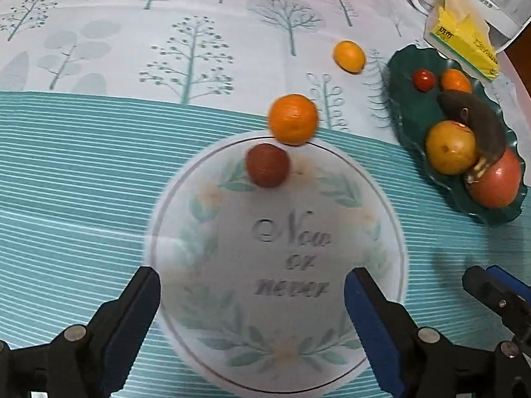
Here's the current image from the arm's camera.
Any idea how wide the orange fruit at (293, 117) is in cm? around 3.8 cm
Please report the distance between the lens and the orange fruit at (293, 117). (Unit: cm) around 21.7 cm
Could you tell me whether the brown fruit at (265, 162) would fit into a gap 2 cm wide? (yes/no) no
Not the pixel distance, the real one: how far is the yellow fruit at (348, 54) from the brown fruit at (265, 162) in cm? around 17.1 cm
